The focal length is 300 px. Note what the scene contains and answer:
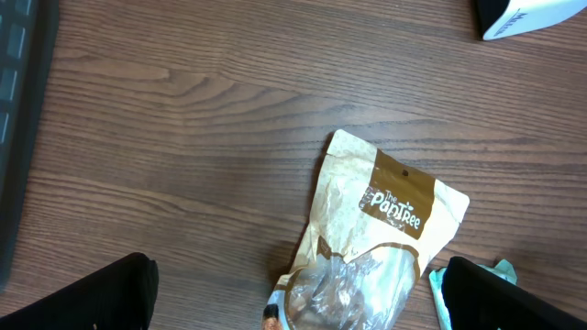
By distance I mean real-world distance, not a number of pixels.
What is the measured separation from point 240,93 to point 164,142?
0.090m

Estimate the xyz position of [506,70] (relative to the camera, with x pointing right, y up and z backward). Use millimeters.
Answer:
(212, 96, -295)

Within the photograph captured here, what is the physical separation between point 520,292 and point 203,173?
0.884 feet

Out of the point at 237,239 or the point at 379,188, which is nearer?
the point at 379,188

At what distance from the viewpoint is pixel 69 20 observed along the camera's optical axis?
0.969 feet

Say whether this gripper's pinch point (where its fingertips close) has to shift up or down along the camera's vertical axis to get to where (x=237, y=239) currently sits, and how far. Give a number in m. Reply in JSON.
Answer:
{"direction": "down", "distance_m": 0.040}

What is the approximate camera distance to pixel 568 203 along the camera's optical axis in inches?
11.64

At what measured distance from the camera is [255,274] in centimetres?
29.6

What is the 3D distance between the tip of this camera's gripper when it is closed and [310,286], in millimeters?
189

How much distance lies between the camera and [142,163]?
29.6cm

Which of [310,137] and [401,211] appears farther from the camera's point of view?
[310,137]

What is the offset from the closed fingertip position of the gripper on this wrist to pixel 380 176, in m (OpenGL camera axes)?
(0.076, 0.024, -0.168)

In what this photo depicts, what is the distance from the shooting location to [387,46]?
0.295 meters

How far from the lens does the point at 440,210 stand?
28.4 cm

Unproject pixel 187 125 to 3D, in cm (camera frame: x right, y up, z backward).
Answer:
(-10.7, 4.1, -29.6)

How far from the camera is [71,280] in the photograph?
0.975 feet

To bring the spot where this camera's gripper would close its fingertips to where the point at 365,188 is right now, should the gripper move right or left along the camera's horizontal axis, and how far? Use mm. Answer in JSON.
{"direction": "right", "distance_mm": 62}

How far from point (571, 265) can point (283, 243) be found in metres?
0.290

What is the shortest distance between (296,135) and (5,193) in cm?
28.1

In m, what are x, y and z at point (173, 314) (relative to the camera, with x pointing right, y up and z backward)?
(-0.122, -0.150, -0.297)

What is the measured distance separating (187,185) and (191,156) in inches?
1.16

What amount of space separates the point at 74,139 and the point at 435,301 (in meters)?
0.396

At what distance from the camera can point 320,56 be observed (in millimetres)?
295

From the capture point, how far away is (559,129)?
0.295 meters

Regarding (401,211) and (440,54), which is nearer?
(401,211)
